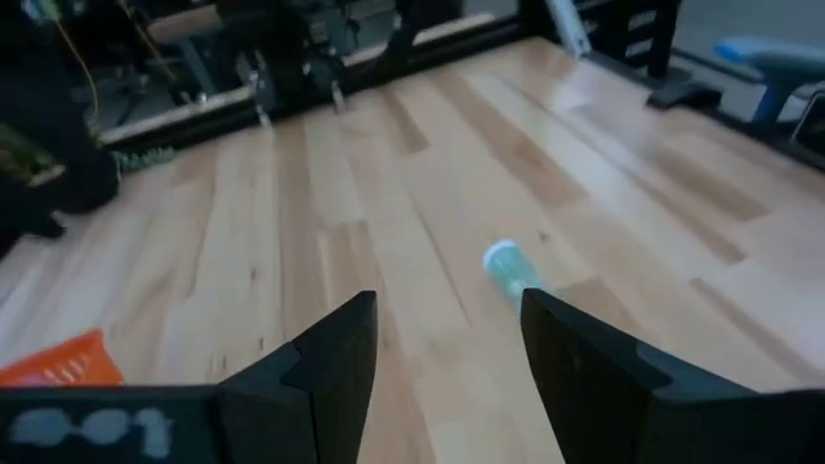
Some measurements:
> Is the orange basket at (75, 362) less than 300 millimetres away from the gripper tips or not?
Yes.
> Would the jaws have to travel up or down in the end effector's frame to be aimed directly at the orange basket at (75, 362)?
Down.
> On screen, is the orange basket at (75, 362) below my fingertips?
Yes.
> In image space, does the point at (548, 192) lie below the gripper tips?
No.
